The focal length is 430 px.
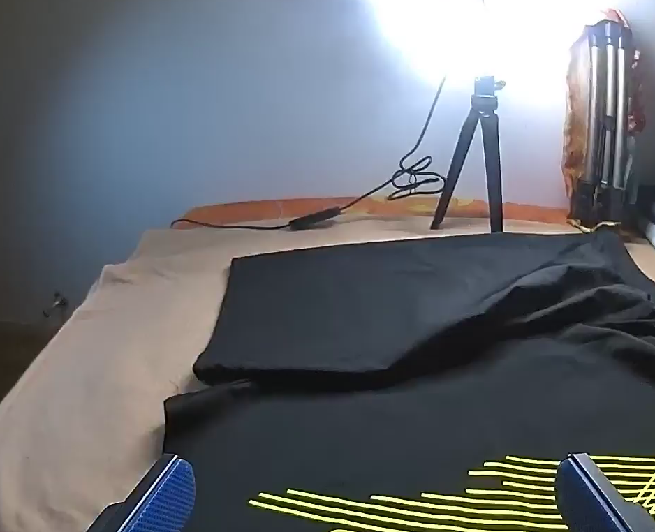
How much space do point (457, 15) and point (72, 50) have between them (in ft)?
1.976

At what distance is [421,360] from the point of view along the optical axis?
29.6 centimetres

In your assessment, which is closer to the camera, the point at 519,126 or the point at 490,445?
the point at 490,445

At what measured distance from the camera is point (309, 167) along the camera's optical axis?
0.623m

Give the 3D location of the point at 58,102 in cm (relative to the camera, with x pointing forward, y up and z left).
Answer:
(61.1, 30.2, 47.7)

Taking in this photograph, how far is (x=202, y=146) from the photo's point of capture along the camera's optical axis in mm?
629

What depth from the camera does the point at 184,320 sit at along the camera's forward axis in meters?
0.396

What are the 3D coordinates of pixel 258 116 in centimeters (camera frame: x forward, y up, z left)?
(59.7, 22.0, 10.4)

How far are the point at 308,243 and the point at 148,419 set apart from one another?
0.929ft

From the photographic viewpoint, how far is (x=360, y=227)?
1.751ft

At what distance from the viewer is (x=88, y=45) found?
56.2 centimetres

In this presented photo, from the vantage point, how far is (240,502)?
8.67 inches

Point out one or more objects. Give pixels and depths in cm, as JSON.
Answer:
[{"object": "beige blanket", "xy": [70, 399], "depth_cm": 31.1}]

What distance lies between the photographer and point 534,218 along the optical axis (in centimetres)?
52.5

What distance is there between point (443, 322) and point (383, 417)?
9.0cm

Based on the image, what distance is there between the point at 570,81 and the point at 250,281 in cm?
46.2

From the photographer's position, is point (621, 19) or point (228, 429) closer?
point (228, 429)

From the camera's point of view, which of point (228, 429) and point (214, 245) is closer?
point (228, 429)
